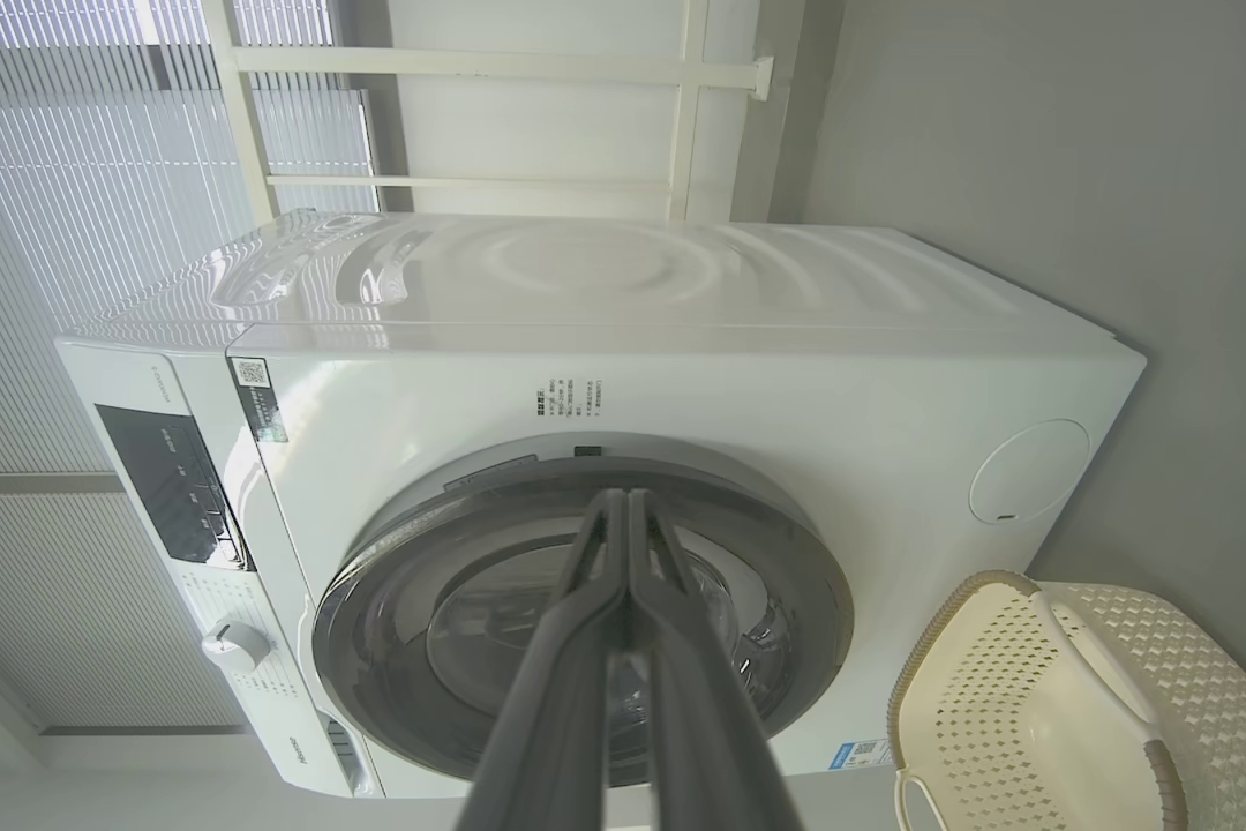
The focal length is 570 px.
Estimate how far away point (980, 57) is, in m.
0.628
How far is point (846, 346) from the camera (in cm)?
38.8
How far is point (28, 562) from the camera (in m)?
1.455
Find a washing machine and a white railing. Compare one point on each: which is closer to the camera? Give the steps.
Washing machine: pixel (378, 390), depth: about 37.8 cm
White railing: pixel (682, 73), depth: about 94.9 cm
Depths: 37.8 < 94.9
Closer to the camera: washing machine
